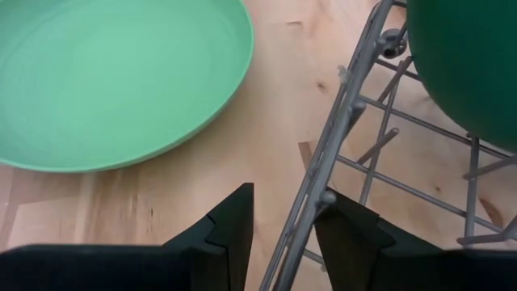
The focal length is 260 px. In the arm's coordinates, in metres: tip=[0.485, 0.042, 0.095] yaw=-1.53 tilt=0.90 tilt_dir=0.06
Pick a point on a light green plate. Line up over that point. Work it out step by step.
Light green plate: at (123, 69)
Spot straight below the gripper: (278, 237)
Gap right in the picture: about -0.151 m
Gap up in the picture: about 0.160 m
Picture right, in the arm's axes = (cos(yaw), sin(yaw)) = (cos(-1.53), sin(-1.53)) = (0.041, -0.999)
Picture up, in the arm's axes = (-sin(yaw), cos(yaw)) = (0.999, 0.041)
Move = gap right * picture right + gap up * picture up = -0.151 * (0.041, -0.999) + 0.160 * (0.999, 0.041) = (0.154, 0.157) m
New position = tip + move = (0.485, 0.042) + (0.154, 0.157) = (0.639, 0.199) m
Distance to move = sqrt(0.154^2 + 0.157^2) = 0.220 m
Lined up before moving (within 0.02 m)? 0.220 >= 0.02, so no
